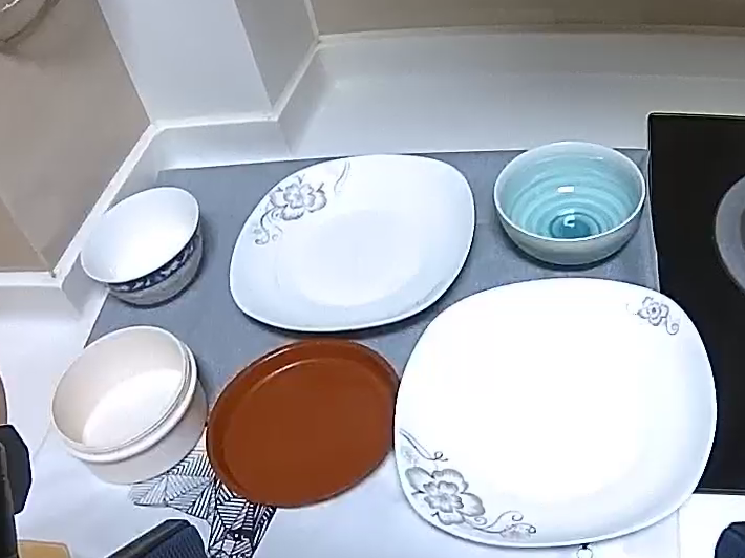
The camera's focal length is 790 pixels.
Suppose someone pokes the white plate at <558, 408> so it slides left in the picture; does it go away from the centre or toward the centre of the frame? Answer: toward the centre
To fix the centring error on the white plate at <558, 408>, should the camera be rotated left or right? Answer: right
